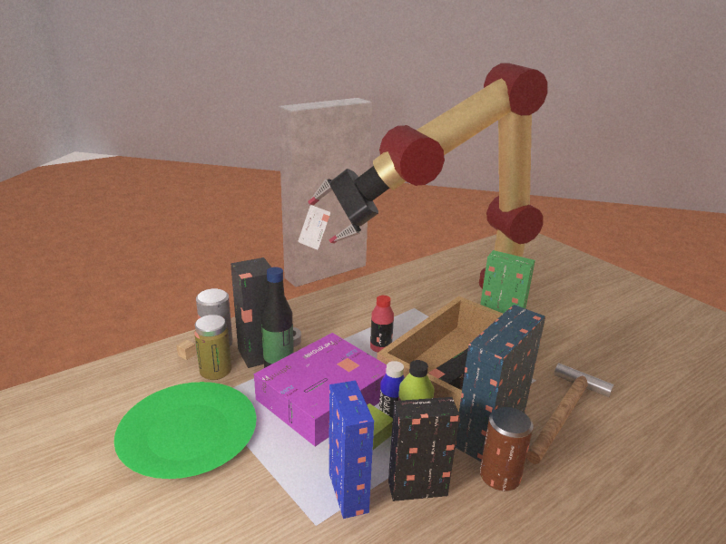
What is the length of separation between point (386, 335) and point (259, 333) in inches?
10.48

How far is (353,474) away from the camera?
2.618 feet

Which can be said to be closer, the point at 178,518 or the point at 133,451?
the point at 178,518

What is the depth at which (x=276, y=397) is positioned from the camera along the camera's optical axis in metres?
1.00

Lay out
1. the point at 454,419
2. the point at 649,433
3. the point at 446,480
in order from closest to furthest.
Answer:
the point at 454,419 → the point at 446,480 → the point at 649,433

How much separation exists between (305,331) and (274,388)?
0.29 m

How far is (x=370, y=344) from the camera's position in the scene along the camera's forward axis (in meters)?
1.22

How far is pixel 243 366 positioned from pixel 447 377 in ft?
1.36

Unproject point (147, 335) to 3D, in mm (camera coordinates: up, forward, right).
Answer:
(-292, 2566, -984)

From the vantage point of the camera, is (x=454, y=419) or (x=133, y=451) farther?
(x=133, y=451)

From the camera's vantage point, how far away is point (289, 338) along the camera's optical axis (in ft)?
3.57

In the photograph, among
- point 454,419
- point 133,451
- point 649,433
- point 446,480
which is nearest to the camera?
point 454,419

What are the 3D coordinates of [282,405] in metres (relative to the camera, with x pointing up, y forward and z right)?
(-0.237, 0.996, -0.142)

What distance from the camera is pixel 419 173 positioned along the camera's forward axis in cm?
110.0

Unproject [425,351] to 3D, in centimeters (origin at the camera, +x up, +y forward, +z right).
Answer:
(-17.2, 121.4, 13.4)

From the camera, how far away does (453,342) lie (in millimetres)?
1250

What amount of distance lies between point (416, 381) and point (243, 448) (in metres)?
0.32

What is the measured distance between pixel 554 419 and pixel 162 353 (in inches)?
31.17

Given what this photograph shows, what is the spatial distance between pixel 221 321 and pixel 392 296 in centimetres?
48.8

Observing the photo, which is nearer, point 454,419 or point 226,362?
point 454,419

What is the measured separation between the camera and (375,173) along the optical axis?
113.4 centimetres

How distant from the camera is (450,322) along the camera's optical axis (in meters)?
1.27

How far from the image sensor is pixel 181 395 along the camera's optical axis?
1.05m
